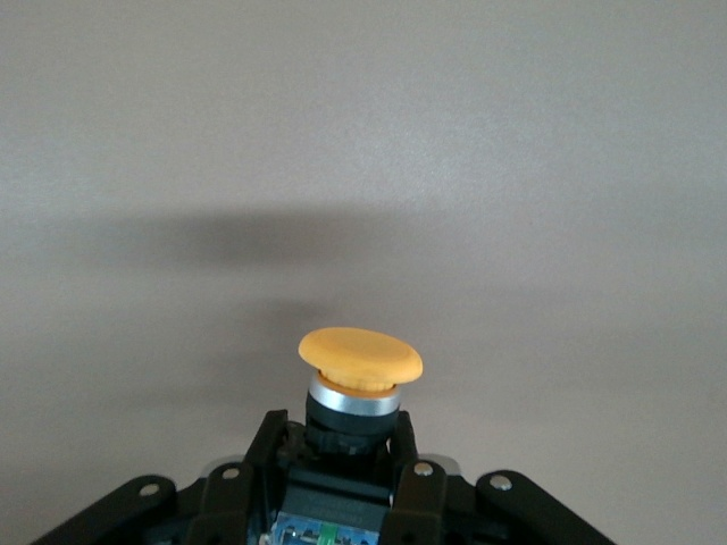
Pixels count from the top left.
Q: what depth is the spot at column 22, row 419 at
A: around 10.0 in
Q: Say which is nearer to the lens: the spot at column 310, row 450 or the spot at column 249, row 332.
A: the spot at column 310, row 450
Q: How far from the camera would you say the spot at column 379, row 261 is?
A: around 9.6 in
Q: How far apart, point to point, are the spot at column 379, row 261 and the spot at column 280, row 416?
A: around 4.4 in
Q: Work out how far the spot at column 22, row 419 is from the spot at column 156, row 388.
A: around 3.2 in
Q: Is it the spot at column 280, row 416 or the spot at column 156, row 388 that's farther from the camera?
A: the spot at column 156, row 388
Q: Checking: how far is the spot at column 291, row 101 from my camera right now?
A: around 9.0 in
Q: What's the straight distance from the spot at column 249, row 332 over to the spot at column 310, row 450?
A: around 4.9 in
